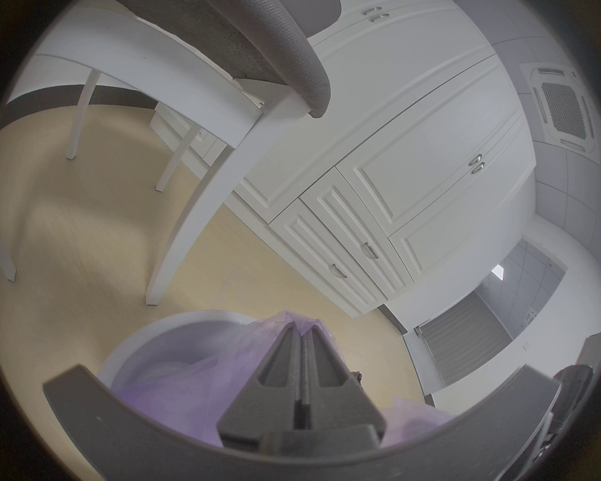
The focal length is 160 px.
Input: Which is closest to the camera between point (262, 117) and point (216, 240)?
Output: point (262, 117)
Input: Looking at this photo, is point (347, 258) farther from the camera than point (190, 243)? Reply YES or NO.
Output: YES
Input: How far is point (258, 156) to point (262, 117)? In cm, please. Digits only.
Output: 3.4
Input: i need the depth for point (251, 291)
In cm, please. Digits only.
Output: 50.4
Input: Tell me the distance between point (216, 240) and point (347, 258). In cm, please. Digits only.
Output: 56.6
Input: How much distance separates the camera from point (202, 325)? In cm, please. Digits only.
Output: 12.4
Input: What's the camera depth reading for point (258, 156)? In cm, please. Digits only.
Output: 13.3
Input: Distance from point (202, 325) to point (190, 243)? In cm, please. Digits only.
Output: 10.4
